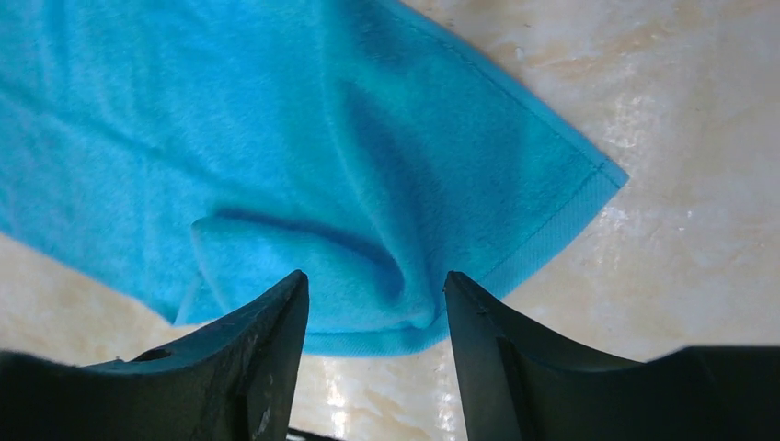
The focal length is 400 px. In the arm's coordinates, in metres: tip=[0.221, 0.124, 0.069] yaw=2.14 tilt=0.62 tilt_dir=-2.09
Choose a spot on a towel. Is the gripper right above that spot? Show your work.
Towel: at (247, 140)
Going straight down, the gripper lands at: (409, 240)
Error right in the picture ~ -0.092 m
Error up in the picture ~ 0.041 m
Picture right, in the arm's axes = (cos(yaw), sin(yaw)) = (cos(2.14), sin(2.14)) = (-0.539, 0.842)
Picture up, in the arm's axes = (-sin(yaw), cos(yaw)) = (-0.842, -0.539)
Move = error right * picture right + error up * picture up = -0.092 * (-0.539, 0.842) + 0.041 * (-0.842, -0.539) = (0.015, -0.100) m
Goal = tip + move = (0.221, 0.124) + (0.015, -0.100) = (0.236, 0.024) m
Distance to move = sqrt(0.015**2 + (-0.100)**2) = 0.101 m
Lined up (within 0.02 m)? 0.101 >= 0.02, so no
